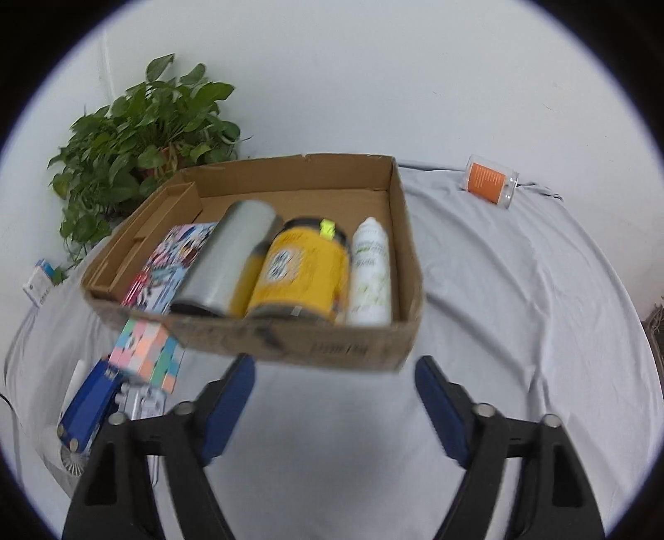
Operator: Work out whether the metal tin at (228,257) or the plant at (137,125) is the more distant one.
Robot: The plant.
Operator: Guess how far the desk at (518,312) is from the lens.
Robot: 247 millimetres.
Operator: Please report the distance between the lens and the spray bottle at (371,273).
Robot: 249 millimetres.
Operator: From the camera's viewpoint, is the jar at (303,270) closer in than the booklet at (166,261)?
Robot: Yes.
